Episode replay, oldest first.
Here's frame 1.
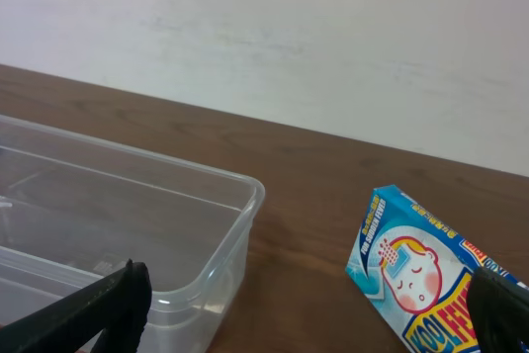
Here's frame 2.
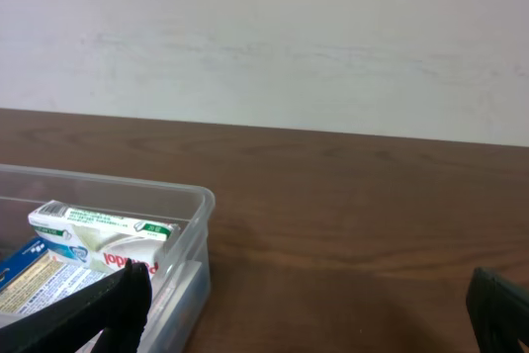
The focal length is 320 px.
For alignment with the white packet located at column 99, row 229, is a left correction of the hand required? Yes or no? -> yes
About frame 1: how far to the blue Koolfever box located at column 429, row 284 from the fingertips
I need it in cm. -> 18 centimetres.
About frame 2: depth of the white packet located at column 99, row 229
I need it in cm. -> I'd say 24 centimetres.
